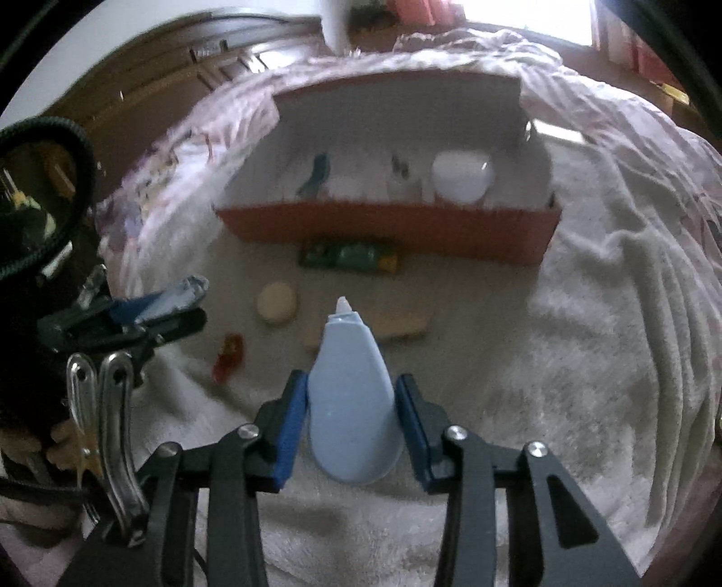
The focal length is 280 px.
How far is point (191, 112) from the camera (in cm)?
54.9
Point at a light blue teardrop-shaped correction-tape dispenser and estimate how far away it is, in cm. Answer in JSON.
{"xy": [352, 407], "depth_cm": 10.5}
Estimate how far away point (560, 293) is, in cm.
14.9
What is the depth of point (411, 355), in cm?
16.2
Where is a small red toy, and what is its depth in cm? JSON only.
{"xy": [228, 357], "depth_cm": 18.5}
